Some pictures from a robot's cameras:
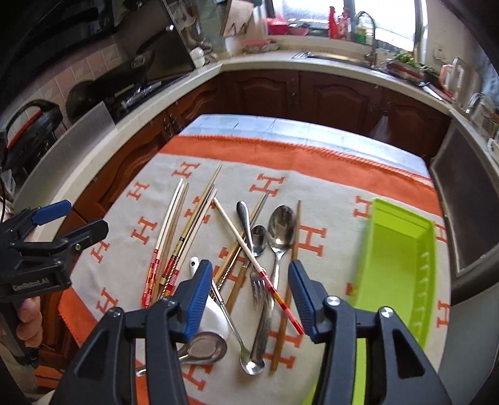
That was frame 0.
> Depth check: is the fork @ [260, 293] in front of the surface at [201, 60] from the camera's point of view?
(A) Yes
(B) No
A
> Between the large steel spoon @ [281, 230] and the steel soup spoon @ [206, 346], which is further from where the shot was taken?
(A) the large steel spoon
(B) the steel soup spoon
A
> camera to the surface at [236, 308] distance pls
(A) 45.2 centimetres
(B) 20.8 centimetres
B
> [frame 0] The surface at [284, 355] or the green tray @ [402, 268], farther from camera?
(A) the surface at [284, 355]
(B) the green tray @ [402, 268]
B
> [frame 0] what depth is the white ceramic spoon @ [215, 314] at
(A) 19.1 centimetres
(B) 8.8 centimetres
A
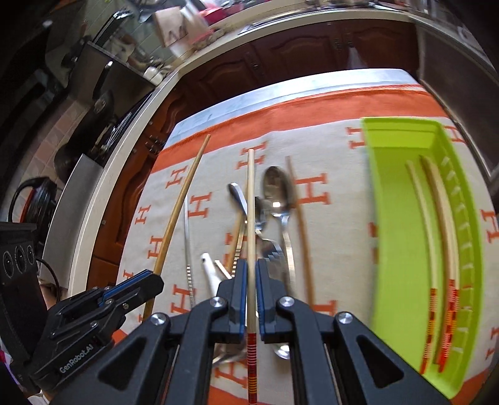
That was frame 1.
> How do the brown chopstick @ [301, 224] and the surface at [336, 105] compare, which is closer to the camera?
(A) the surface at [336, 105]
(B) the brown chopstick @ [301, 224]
B
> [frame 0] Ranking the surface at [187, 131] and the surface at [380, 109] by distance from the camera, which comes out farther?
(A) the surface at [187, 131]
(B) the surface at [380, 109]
B
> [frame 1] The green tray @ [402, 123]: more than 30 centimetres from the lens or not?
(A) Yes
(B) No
B
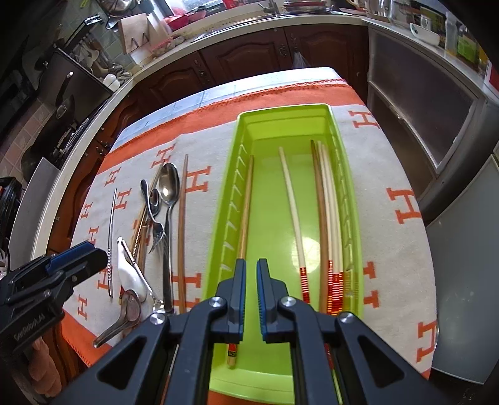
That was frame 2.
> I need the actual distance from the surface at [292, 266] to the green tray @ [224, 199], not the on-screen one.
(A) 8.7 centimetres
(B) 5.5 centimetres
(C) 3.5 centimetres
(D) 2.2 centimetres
A
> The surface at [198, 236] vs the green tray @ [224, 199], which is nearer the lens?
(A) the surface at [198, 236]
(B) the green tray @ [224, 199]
B
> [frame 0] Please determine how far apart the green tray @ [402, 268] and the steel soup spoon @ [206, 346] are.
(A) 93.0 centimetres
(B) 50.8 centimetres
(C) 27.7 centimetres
C
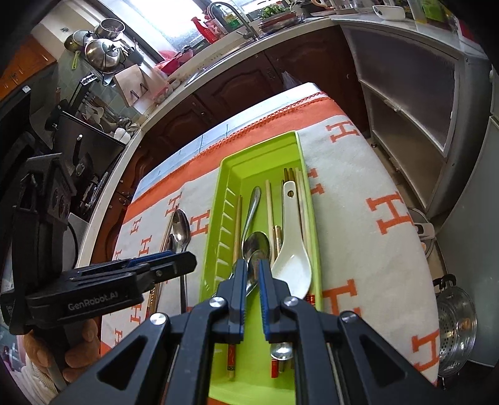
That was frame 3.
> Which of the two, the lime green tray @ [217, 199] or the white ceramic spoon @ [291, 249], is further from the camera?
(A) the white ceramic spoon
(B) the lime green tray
B
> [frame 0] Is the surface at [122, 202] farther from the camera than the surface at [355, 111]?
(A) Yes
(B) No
B
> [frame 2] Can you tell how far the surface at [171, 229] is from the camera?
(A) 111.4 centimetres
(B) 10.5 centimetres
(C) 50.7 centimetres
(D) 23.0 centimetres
D
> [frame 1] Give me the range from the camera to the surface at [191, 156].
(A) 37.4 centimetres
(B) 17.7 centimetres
A
